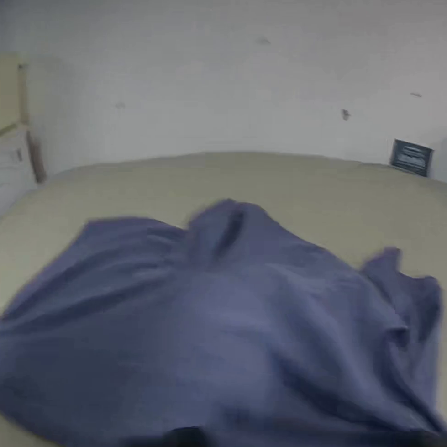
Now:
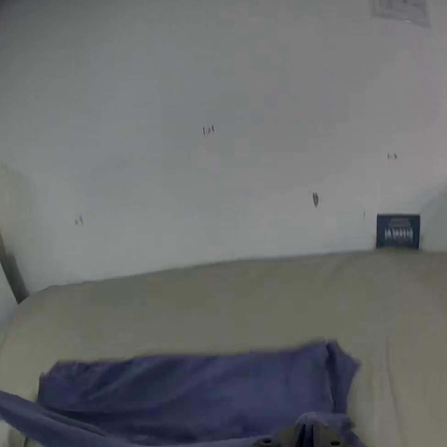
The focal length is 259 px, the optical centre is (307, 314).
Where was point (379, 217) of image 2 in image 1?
[396, 142]
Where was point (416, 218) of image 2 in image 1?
[429, 151]
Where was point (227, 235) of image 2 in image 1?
[260, 132]
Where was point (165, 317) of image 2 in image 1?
[204, 173]
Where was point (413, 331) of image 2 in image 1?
[416, 204]
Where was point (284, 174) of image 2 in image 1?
[321, 89]
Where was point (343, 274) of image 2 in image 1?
[360, 170]
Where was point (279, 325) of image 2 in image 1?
[308, 182]
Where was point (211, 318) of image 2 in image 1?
[248, 174]
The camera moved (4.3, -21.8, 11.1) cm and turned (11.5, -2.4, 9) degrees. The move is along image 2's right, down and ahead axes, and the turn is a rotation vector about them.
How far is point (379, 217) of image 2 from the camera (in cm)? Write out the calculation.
Match in image 1: (396, 142)
Lens distortion: too large to triangulate
Estimated depth ≈ 87.5 cm
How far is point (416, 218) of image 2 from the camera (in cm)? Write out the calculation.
Match in image 1: (429, 151)
Lens distortion: too large to triangulate
Estimated depth ≈ 88.1 cm
